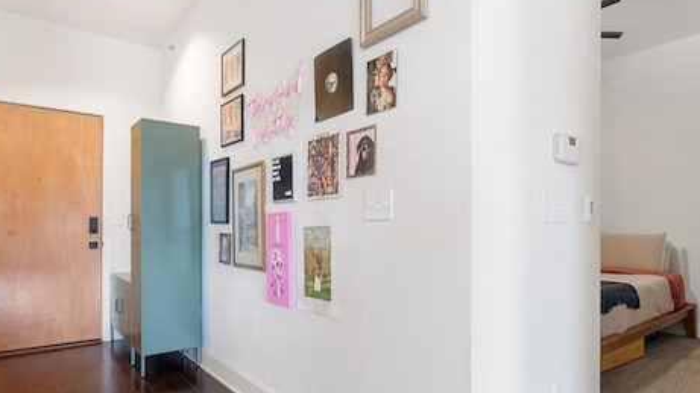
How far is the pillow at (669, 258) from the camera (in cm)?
425.8
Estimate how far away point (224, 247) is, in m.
2.955
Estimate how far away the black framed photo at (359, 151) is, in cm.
176.0
